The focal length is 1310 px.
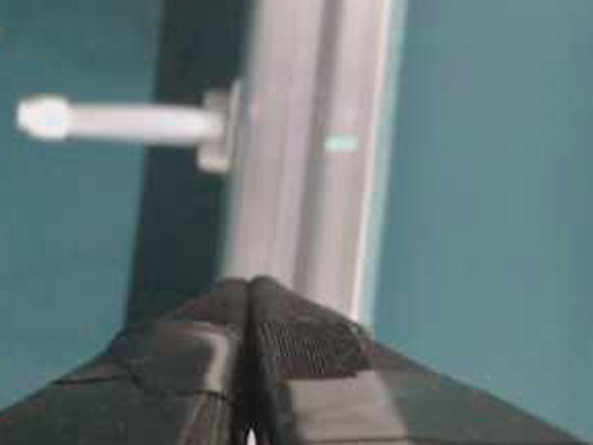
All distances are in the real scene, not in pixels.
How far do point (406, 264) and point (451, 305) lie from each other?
15mm

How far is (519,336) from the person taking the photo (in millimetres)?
331

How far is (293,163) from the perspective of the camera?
27.7 centimetres

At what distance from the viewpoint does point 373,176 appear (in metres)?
0.277

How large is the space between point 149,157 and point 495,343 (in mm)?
98

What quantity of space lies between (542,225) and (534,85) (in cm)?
3.6

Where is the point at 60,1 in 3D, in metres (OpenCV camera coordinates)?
(-0.060, -0.056, 0.331)

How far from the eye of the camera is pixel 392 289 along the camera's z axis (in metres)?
0.329

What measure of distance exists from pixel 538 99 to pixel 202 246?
94 mm

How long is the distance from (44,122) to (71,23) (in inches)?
2.29

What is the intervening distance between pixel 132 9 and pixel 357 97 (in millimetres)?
82

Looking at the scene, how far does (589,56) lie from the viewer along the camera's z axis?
340mm

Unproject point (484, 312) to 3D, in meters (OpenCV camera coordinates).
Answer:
(0.047, 0.023, 0.331)

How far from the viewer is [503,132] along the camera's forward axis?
337mm

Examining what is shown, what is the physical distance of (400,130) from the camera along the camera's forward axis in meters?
0.336

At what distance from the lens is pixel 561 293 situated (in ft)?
1.093

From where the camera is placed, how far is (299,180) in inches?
10.89

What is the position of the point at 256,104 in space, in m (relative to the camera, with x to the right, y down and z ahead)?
(-0.008, -0.025, 0.277)
